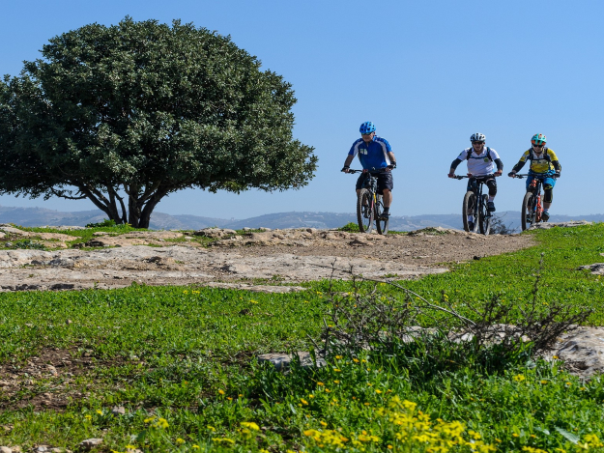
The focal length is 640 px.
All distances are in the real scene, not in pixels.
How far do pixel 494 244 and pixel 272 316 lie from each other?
13.0m

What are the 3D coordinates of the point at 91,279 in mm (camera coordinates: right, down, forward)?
(-4167, 1052, 12776)

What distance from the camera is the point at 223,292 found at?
34.9ft

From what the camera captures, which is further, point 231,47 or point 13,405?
point 231,47

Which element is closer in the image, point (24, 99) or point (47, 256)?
point (47, 256)

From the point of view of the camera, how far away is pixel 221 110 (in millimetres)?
33021

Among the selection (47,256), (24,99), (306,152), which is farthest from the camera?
(306,152)

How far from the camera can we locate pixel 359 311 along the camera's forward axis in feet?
21.0

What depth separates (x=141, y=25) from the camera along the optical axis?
3235 centimetres

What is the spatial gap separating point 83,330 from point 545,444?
552 centimetres

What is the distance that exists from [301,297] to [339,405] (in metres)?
5.29

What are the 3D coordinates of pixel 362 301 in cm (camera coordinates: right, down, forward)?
(64, 79, 668)

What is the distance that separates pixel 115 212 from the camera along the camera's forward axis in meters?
35.0

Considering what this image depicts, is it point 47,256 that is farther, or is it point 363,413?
point 47,256

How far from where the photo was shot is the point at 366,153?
68.8 ft

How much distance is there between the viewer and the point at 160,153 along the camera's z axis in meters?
30.6

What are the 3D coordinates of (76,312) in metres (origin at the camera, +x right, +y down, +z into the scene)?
(-3.11, 1.19, 8.93)

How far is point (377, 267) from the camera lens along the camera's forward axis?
1460cm

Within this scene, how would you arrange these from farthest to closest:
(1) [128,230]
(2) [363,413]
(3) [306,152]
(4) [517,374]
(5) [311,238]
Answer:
(3) [306,152] > (1) [128,230] > (5) [311,238] > (4) [517,374] > (2) [363,413]

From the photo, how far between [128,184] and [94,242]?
558 inches

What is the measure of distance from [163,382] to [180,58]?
1090 inches

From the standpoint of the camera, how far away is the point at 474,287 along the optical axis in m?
11.1

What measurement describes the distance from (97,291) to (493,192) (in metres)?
15.8
